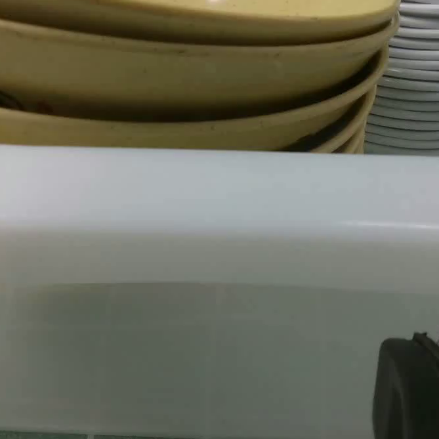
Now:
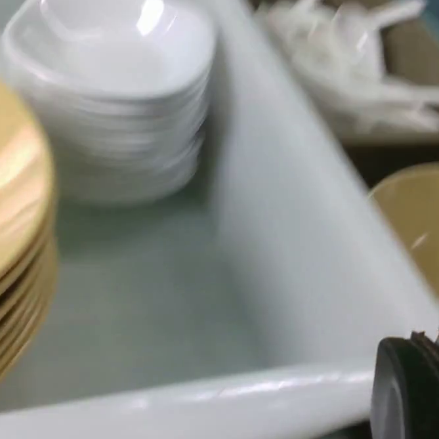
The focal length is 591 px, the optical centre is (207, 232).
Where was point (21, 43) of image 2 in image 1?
out of view
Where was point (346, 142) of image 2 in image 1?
out of view
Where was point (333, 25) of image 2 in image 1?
out of view
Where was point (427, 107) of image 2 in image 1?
out of view
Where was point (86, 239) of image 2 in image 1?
hidden
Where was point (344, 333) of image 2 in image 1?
out of view
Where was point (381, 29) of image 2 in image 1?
out of view
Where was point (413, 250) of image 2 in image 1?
out of view
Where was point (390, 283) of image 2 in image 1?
out of view
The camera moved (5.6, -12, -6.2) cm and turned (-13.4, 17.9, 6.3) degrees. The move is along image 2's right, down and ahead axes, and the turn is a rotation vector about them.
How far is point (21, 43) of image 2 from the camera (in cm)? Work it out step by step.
In image 1: out of view, so can't triangulate
Depth ≈ 37.1 cm
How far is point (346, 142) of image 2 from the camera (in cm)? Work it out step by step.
In image 1: out of view, so can't triangulate
Depth ≈ 42.8 cm
